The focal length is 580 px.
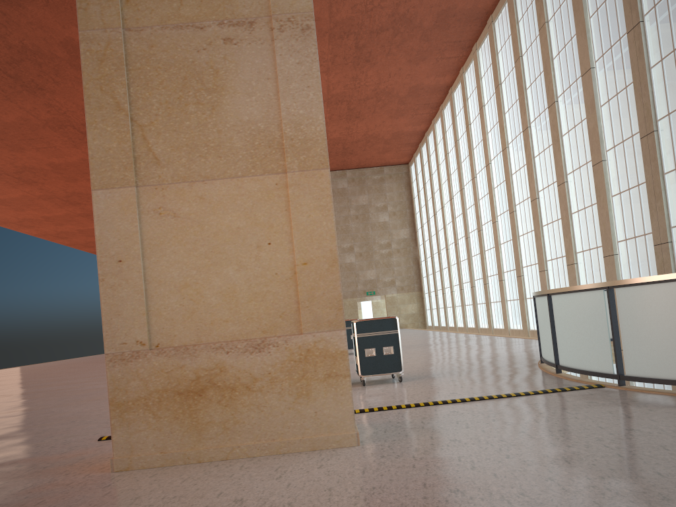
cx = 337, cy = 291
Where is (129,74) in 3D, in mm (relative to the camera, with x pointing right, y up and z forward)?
(-2670, 2780, 7488)

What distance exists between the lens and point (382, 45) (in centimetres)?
3426

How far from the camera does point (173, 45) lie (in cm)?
752

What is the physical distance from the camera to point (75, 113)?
39.8m

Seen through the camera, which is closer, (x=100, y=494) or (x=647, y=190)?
(x=100, y=494)

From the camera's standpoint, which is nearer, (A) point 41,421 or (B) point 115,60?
(B) point 115,60

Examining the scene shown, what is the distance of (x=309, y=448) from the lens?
7255 millimetres

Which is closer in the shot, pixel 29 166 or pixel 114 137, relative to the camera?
pixel 114 137

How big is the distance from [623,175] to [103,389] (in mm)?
19659

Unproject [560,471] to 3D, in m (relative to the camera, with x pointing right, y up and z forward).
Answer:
(2.05, -1.65, 5.37)

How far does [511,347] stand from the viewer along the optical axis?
67.7 ft

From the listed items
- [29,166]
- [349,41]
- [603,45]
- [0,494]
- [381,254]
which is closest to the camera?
[0,494]

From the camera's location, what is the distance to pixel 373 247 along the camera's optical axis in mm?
61770

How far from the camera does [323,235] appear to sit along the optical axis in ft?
24.4

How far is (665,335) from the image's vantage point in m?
8.70

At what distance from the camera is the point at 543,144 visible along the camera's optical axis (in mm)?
26954

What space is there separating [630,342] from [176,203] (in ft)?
23.9

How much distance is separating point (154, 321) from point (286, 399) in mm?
1930

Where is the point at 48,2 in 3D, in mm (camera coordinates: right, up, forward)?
(-13227, 13227, 26692)

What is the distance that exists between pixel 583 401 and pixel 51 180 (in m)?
56.8

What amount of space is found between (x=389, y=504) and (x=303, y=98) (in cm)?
507

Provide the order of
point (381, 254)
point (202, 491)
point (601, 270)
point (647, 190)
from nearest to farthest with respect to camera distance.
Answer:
point (202, 491) < point (647, 190) < point (601, 270) < point (381, 254)

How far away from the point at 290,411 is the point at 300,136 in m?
3.49
